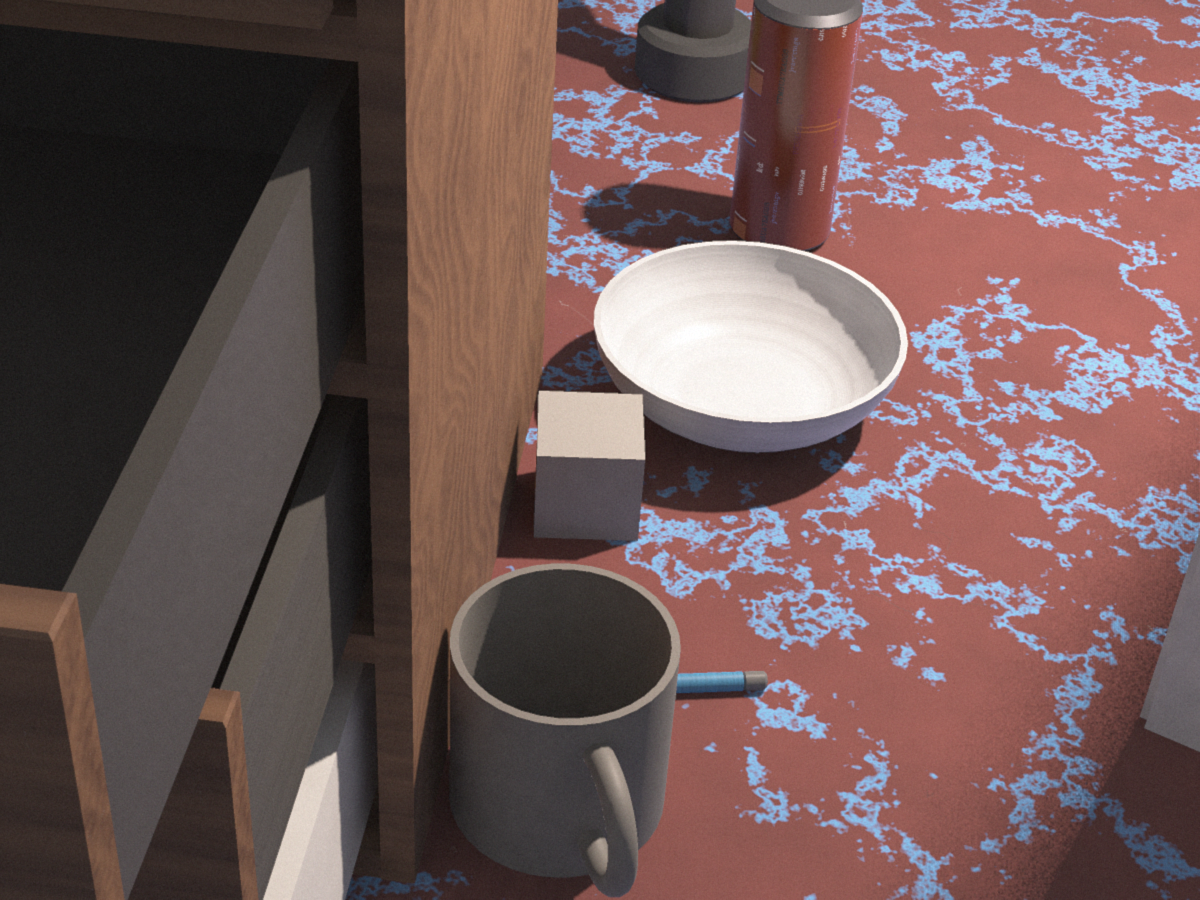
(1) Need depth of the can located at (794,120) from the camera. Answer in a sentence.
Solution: I'd estimate 95.3 centimetres.
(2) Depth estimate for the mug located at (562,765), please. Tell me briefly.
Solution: Maybe 64.7 centimetres.
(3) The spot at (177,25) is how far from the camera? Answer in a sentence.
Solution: I'd estimate 48.4 centimetres.
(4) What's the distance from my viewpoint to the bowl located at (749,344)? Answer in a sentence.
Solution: It's about 93.4 centimetres away.
